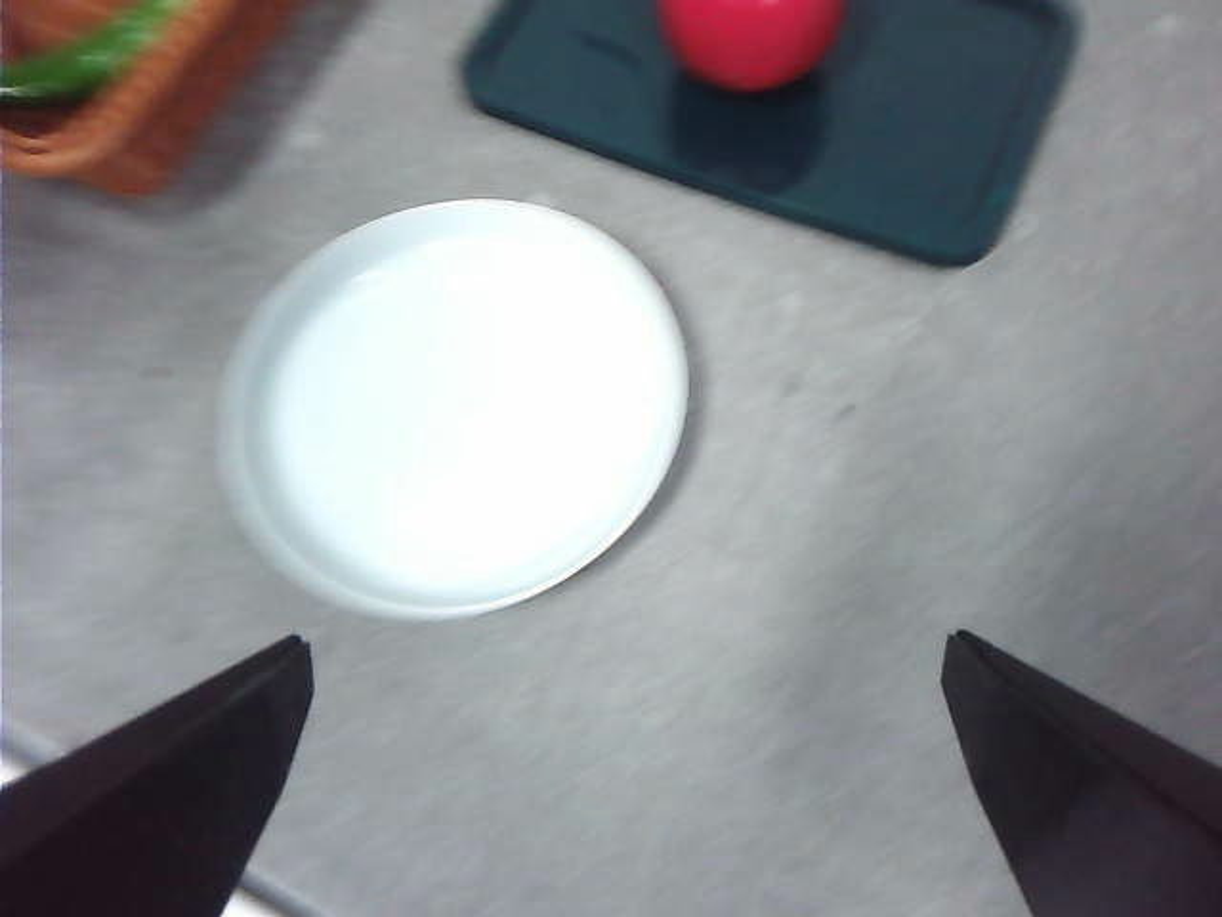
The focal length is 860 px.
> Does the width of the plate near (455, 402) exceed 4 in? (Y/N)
Y
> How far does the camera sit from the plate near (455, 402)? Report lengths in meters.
0.362 m
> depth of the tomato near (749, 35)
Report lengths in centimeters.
35.8 cm
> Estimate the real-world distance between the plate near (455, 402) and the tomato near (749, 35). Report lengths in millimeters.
195 mm
